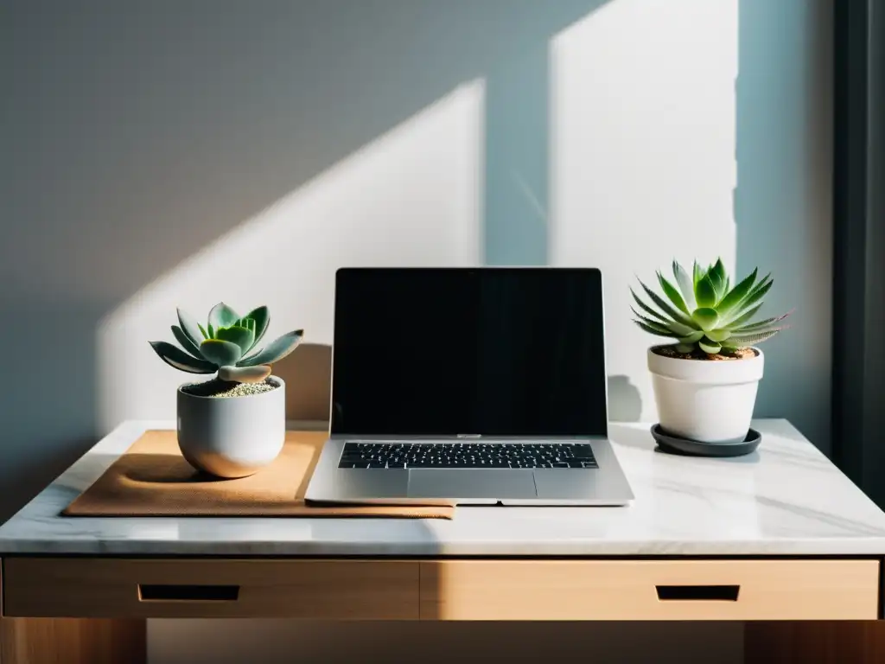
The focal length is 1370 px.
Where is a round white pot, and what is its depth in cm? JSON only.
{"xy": [705, 396], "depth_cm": 152.1}
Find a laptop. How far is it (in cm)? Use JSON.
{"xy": [467, 390], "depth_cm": 158.0}
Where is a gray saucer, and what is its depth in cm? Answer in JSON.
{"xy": [705, 447], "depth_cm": 152.2}
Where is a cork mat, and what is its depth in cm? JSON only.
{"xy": [211, 494], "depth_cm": 142.3}
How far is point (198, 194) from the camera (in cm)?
166.6
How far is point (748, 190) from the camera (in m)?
1.658
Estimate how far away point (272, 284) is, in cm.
168.4
